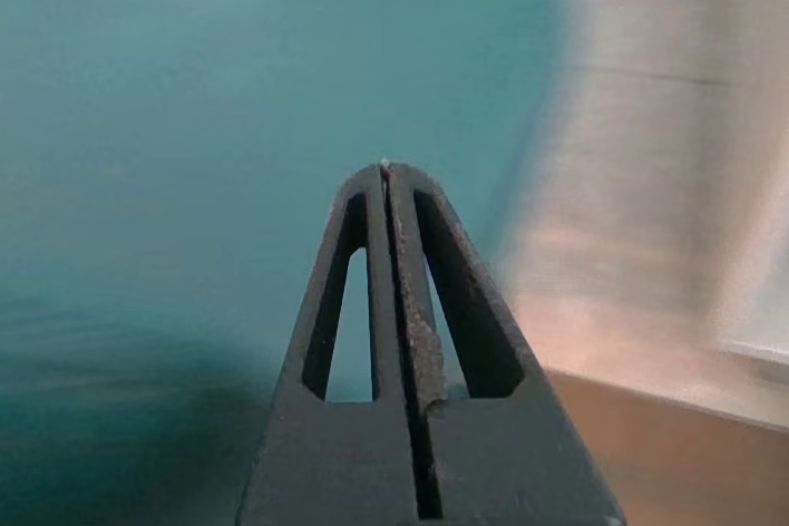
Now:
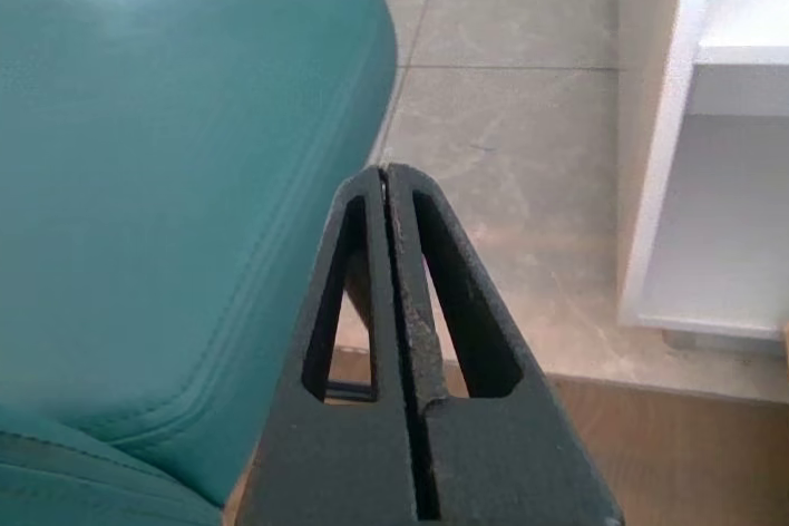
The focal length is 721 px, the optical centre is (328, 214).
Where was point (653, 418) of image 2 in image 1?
[733, 448]
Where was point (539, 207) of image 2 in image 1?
[625, 217]
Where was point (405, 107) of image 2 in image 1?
hidden
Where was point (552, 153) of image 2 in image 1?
[642, 162]
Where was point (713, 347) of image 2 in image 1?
out of view
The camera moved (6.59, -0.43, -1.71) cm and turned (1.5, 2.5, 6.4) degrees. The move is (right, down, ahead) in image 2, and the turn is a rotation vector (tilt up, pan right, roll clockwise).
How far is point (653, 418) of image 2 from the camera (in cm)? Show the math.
Match in image 1: (733, 448)
Lens distortion: small
Without the rotation = (733, 448) rotated by (-1.5, -2.5, -6.4) degrees = (720, 419)
Disparity in x = 720 - 653 = 67 px
Pixels from centre = 720 - 328 = 392 px
Depth = (focal length × move right - pixels from centre × move ahead) / disparity = (721 × 6.59 - 392 × (-1.71)) / 67 = (4751.39 - (-670.32)) / 67 = 5421.71 / 67 = 80.9 cm
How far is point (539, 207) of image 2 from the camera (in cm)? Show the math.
Match in image 1: (625, 217)
Lens distortion: small
Without the rotation = (625, 217) rotated by (-1.5, -2.5, -6.4) degrees = (588, 205)
Disparity in x = 588 - 539 = 49 px
Pixels from centre = 588 - 328 = 260 px
Depth = (focal length × move right - pixels from centre × move ahead) / disparity = (721 × 6.59 - 260 × (-1.71)) / 49 = (4751.39 - (-444.6)) / 49 = 5195.99 / 49 = 106.0 cm
